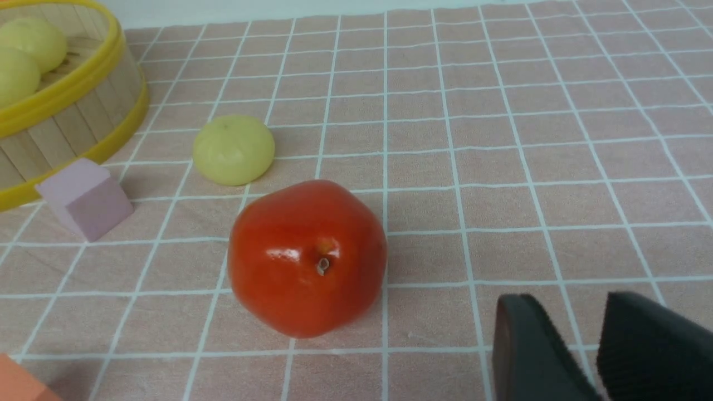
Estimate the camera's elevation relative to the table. 0.236 metres
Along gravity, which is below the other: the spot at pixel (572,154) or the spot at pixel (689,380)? The spot at pixel (572,154)
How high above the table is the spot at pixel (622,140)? 0.000 metres
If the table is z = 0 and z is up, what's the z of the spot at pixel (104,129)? 0.022 metres
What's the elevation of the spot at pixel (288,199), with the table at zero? 0.071 metres
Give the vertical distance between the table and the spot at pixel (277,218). 0.074 metres
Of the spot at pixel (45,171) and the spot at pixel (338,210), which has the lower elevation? The spot at pixel (45,171)
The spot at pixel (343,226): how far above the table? 0.071 metres
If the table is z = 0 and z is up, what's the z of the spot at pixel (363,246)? 0.060 metres
